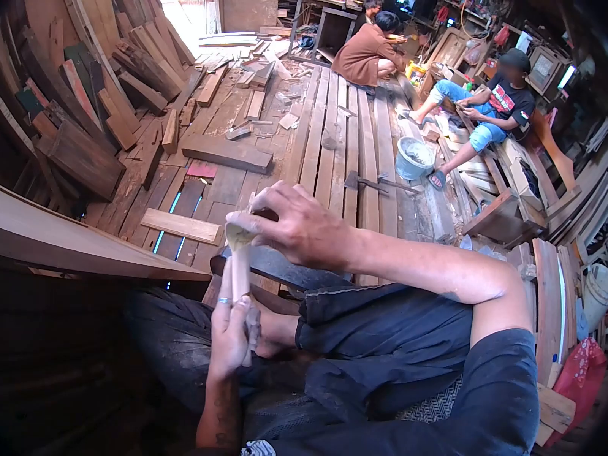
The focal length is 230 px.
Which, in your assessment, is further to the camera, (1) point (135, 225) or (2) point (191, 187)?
(2) point (191, 187)

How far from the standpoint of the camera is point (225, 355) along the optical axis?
28.4cm

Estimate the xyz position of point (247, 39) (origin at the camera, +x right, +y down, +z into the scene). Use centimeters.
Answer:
(-63.1, -221.6, 202.0)

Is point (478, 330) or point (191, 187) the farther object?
point (191, 187)

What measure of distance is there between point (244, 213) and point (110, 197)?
4.357 ft

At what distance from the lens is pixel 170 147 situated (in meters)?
1.214

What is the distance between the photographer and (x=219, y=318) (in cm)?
30.2

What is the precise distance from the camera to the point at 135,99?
4.012 ft

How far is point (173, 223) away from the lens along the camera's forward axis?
1023 mm

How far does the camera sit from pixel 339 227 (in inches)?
11.32

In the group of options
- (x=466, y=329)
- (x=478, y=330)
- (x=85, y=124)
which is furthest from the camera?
(x=85, y=124)

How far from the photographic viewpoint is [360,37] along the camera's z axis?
1.382 meters

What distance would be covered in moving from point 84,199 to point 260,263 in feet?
4.563

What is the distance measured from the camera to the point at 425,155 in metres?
1.411

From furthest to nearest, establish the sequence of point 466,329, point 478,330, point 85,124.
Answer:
point 85,124
point 466,329
point 478,330

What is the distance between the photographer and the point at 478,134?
106.3 centimetres

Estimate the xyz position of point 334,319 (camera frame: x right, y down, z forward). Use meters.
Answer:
(0.057, 0.168, 0.402)

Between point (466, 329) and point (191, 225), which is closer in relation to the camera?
point (466, 329)

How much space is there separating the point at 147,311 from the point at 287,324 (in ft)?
1.030

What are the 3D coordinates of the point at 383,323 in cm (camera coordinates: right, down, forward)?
(12.8, 15.1, 33.3)

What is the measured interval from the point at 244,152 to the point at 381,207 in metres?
0.829

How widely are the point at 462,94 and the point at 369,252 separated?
182.4 cm

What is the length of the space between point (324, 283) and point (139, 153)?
1477 mm
